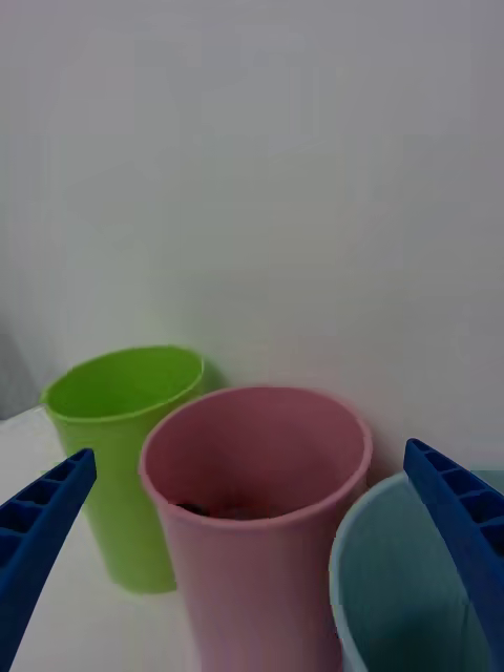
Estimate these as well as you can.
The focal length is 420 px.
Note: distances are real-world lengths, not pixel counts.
The direct distance between the spot at (277, 489) and the spot at (301, 404) works out to 0.099 m.
The camera is separated from the spot at (302, 515) by 0.230 m.
Looking at the spot at (301, 404) and the spot at (235, 335), the one further back is the spot at (235, 335).
The image puts the spot at (383, 292) at a depth of 0.284 m.
Relative to the camera, the spot at (277, 489) sits at a depth of 0.397 m.
The vector from the spot at (383, 292) to the spot at (235, 335) has a length of 0.170 m.
The real-world distance between the spot at (58, 583) and the spot at (354, 446) is approximately 0.384 m.
Out of the spot at (58, 583) and the spot at (354, 446), the one further from the camera is the spot at (58, 583).
